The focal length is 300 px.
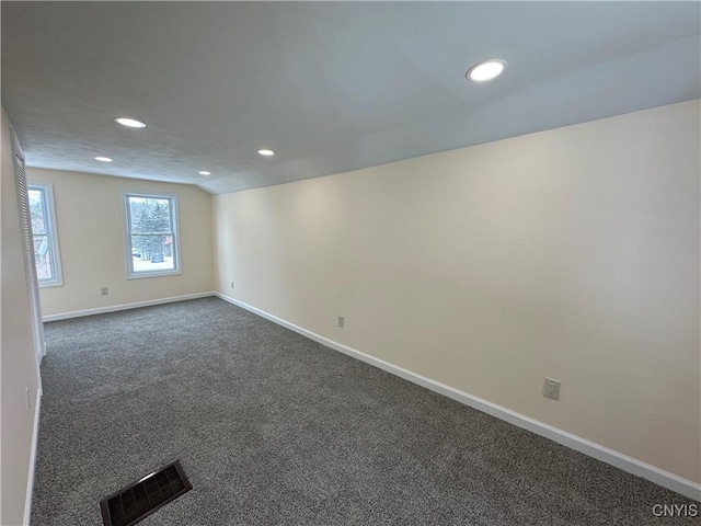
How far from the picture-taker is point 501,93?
1.67 meters

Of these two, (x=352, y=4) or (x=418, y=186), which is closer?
(x=352, y=4)

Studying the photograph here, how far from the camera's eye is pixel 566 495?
161cm

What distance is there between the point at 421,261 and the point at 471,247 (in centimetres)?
47

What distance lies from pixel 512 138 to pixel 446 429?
210 centimetres

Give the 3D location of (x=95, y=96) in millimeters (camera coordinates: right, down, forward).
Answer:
(-1504, -980, 1745)

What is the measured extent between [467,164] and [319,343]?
103 inches

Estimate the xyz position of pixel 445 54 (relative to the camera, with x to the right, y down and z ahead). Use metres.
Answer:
(0.41, -0.90, 1.28)

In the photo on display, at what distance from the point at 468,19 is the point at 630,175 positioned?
51.9 inches

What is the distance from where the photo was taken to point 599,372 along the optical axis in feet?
5.97

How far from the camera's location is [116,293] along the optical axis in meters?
4.90

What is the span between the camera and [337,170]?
321cm

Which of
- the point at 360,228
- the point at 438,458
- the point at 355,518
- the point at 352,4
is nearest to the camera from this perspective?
the point at 352,4

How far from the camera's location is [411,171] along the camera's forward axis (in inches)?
103

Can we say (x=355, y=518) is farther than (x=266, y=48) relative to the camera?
Yes

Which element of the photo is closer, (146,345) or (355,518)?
(355,518)

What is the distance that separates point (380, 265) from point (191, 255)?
14.2ft

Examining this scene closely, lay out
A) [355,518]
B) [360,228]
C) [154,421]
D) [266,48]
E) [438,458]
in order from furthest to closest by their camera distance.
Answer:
[360,228], [154,421], [438,458], [355,518], [266,48]

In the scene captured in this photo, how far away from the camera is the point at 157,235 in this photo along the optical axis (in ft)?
17.4

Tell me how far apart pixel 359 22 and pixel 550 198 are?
5.15ft

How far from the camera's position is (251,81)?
153 centimetres

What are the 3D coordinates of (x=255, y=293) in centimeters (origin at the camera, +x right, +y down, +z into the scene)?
(-155, 49, 484)

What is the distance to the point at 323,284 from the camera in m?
3.63
